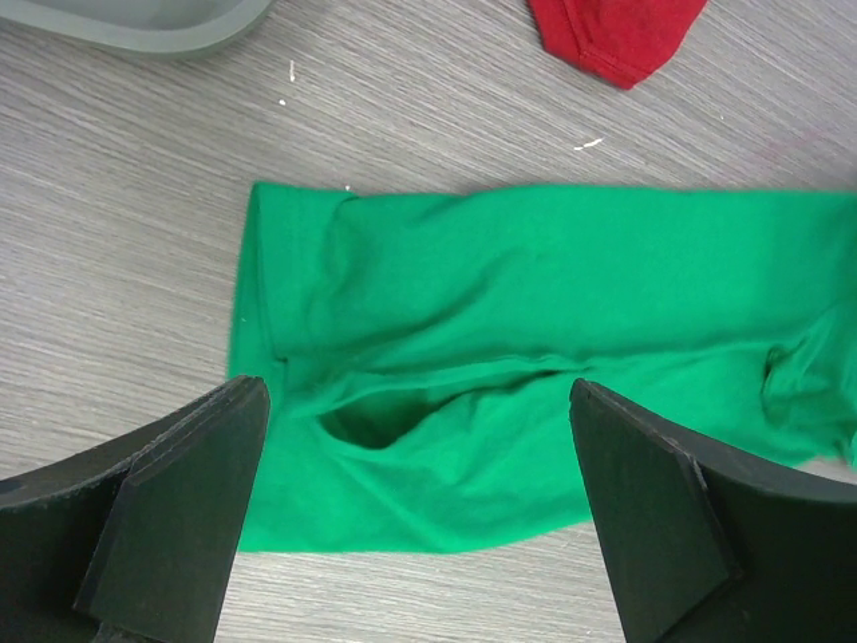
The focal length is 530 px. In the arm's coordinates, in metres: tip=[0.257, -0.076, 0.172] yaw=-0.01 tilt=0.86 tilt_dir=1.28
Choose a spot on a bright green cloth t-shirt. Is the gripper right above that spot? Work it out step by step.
Bright green cloth t-shirt: pixel (421, 328)
Going straight down, the gripper lands at: (335, 340)
Offset right in the picture ≈ 0.050 m
Offset up in the picture ≈ 0.005 m
Picture right, in the arm's axes = (cos(yaw), sin(yaw)) = (cos(-0.01), sin(-0.01)) = (1.000, -0.010)
Picture up, in the arm's axes = (-sin(yaw), cos(yaw)) = (0.010, 1.000)
Move = offset right * picture right + offset up * picture up = 0.050 * (1.000, -0.010) + 0.005 * (0.010, 1.000) = (0.050, 0.005) m
Target = tip + move = (0.257, -0.076) + (0.050, 0.005) = (0.307, -0.071) m
Length of the move = sqrt(0.050^2 + 0.005^2) = 0.050 m
Lined up (within 0.02 m)? 0.050 >= 0.02, so no
